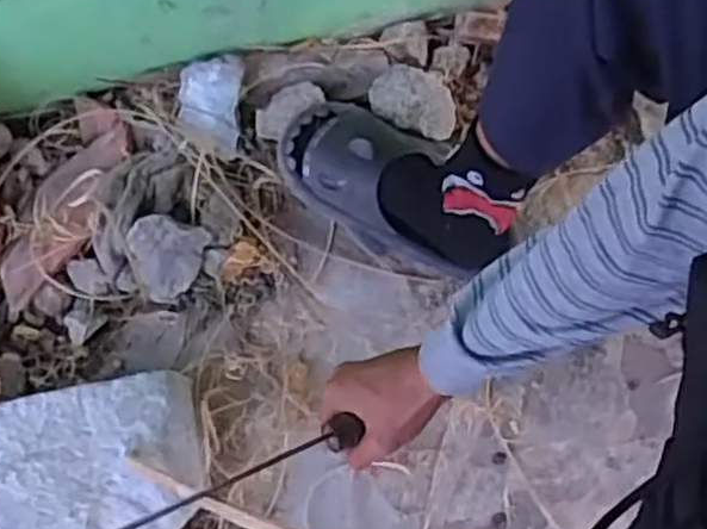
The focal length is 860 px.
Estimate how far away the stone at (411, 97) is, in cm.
99.9
